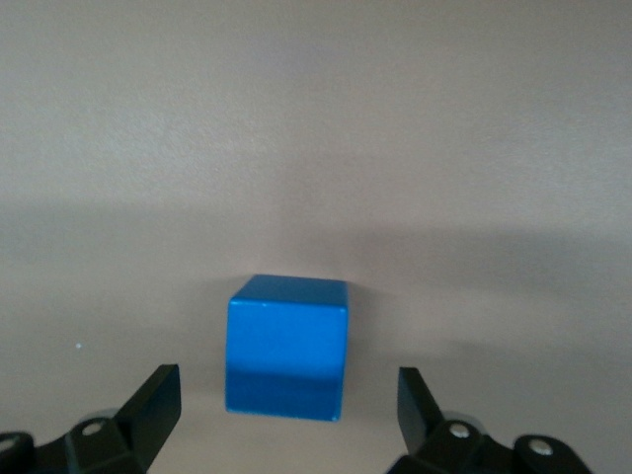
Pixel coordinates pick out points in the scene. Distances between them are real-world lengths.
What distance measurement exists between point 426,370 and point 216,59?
0.624 ft

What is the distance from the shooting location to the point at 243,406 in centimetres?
16.0

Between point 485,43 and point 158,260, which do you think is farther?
point 158,260

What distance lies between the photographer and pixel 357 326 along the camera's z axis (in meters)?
0.20

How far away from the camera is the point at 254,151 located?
191 millimetres

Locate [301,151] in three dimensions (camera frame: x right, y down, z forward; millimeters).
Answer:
(-8, -43, 190)

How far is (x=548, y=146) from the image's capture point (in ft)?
0.60

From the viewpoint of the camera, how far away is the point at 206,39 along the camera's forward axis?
186mm

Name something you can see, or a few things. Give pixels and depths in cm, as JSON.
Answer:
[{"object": "blue block", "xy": [287, 346], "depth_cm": 15.6}]

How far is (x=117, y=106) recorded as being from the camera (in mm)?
193

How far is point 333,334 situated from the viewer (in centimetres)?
15.6

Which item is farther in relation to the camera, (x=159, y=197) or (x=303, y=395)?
(x=159, y=197)

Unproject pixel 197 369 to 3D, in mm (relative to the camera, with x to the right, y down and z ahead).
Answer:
(-66, 71, 207)

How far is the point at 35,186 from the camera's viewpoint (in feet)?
0.66

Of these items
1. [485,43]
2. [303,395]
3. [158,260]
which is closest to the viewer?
[303,395]

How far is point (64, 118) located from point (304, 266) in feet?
0.48

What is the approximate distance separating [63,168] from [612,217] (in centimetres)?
27.8

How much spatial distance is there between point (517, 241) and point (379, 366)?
9.5cm
